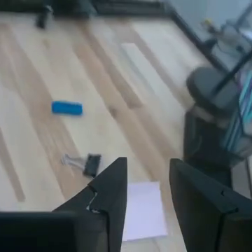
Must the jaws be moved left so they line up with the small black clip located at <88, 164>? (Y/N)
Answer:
Y
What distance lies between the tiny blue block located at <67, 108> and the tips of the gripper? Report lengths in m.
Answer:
0.295 metres
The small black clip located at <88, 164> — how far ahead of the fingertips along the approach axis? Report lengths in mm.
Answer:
200 millimetres
